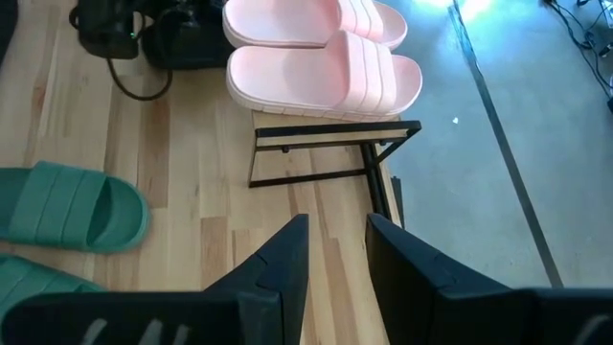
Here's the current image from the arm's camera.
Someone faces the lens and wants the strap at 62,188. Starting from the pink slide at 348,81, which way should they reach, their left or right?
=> Right.
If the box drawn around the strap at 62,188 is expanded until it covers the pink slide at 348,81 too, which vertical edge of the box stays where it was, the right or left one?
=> Left.
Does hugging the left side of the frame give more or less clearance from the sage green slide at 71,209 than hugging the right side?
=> Less.
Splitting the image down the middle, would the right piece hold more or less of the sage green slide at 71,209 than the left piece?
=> Less.
